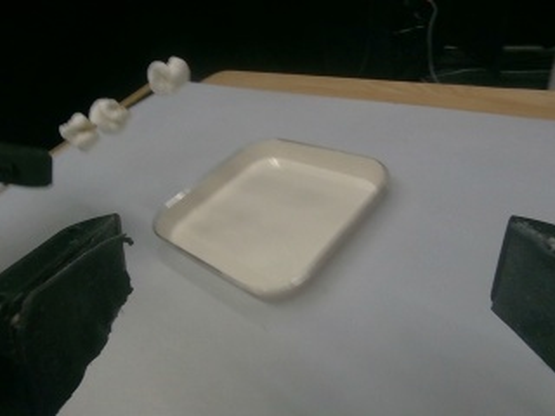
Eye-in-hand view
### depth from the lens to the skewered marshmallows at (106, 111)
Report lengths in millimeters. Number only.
230

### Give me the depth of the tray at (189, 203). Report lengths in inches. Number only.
12.9

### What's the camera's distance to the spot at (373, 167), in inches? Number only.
11.8

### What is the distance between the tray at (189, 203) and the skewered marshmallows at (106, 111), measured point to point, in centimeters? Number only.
11.7

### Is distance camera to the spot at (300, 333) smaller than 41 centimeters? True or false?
True.

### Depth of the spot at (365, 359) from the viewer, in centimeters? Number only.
19.7

